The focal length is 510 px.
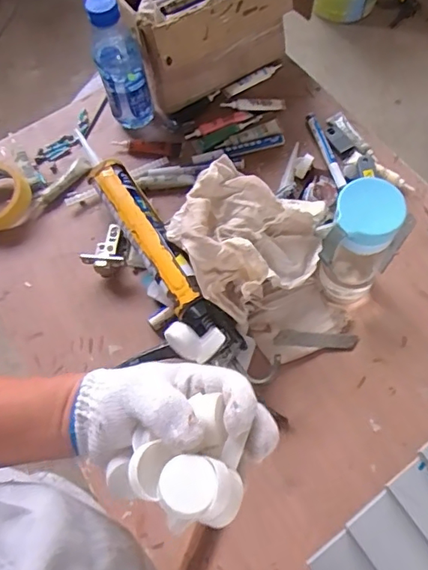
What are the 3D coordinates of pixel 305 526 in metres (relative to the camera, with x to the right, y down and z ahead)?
(0.100, 0.261, 0.568)

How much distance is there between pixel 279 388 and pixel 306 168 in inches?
12.74

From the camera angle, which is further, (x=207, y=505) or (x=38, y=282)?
(x=38, y=282)

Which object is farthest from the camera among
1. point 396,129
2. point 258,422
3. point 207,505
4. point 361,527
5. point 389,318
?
point 396,129

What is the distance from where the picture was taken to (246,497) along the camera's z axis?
1.913 ft

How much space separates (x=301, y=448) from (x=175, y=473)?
0.299m

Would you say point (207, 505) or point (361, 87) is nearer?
point (207, 505)

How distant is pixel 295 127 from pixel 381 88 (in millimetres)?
1207

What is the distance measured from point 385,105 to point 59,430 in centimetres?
173.6

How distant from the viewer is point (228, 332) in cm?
62.1

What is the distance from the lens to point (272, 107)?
2.648 feet

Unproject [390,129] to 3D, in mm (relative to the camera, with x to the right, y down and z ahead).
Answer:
(639, -565, 1766)

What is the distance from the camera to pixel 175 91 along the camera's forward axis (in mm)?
785

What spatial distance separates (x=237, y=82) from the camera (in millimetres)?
833

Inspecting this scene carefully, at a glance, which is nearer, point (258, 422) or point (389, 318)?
point (258, 422)

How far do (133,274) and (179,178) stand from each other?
0.164 metres

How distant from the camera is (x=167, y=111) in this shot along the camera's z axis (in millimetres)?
828

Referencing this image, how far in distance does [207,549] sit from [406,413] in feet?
0.884

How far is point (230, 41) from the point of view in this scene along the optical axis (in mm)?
742

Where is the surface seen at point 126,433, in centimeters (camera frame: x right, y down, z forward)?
(-6.3, 10.7, 38.4)

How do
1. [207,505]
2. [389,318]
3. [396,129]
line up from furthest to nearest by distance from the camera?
[396,129]
[389,318]
[207,505]

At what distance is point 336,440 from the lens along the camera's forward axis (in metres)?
0.601

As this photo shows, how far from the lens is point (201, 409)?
38.1cm
